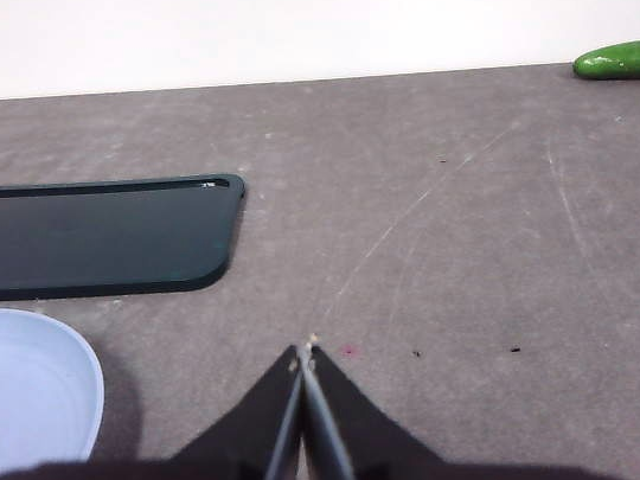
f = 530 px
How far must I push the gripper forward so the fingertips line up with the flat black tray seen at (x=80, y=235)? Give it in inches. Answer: I'd say 10.9 in.
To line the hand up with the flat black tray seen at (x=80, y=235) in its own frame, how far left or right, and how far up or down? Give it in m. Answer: Move 0.172 m to the left and 0.063 m down.
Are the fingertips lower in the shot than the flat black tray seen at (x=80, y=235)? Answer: Yes.
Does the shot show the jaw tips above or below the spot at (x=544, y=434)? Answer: In the shot, the jaw tips are above the spot at (x=544, y=434).
